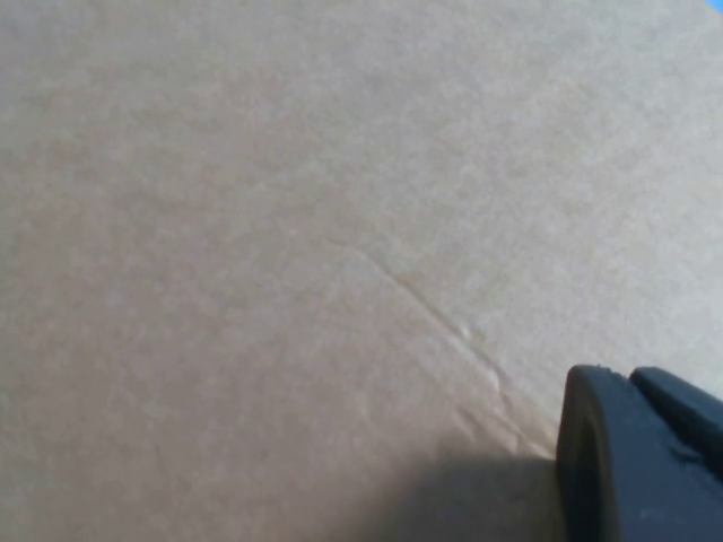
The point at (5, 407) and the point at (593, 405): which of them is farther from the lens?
The point at (5, 407)
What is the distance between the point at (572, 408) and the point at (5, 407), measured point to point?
About 4.2 inches
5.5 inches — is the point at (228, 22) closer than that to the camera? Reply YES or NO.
NO
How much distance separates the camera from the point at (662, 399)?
About 4.1 inches
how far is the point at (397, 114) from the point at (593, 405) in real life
About 4.6 inches
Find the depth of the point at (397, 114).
About 7.7 inches
